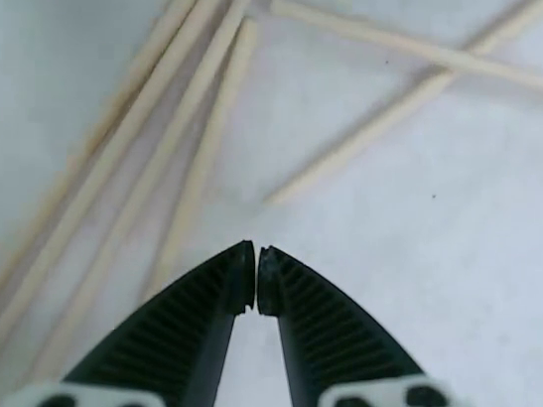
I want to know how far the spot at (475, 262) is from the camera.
about 5.6 in

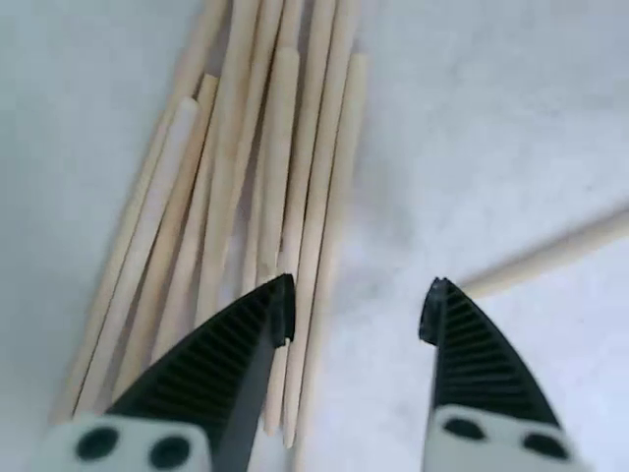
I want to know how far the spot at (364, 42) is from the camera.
about 4.6 in

